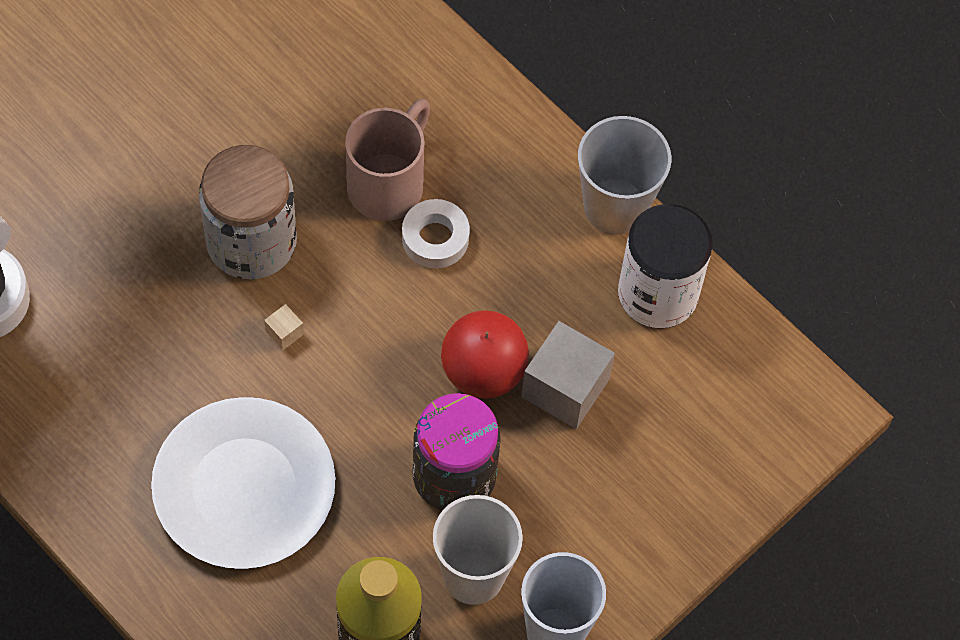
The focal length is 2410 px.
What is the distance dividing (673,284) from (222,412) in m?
0.413

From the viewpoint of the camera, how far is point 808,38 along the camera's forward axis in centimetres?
304.8

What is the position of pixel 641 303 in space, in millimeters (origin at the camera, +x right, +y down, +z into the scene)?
(144, -15, 2153)

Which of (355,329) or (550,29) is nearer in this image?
(355,329)

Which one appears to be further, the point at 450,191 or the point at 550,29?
the point at 550,29

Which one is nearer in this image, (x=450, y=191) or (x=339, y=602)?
(x=339, y=602)

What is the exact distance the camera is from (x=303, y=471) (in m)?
2.112

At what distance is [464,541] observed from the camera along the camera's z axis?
6.808ft

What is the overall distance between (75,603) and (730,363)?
90.1 centimetres

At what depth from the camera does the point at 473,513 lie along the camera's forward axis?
2033 millimetres

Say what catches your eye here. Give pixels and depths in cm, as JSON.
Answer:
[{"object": "bottle", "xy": [379, 601], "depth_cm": 192.6}, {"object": "cube", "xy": [567, 374], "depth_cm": 210.6}]

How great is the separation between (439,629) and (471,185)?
1.416ft

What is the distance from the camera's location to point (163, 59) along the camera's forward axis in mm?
2292

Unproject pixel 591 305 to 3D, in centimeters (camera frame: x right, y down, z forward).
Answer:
(10.2, -1.3, 219.9)

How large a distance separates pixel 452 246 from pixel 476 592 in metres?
0.343

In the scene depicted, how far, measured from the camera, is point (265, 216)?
2.097 meters

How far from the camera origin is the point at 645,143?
2.191 metres

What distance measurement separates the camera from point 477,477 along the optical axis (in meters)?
2.038
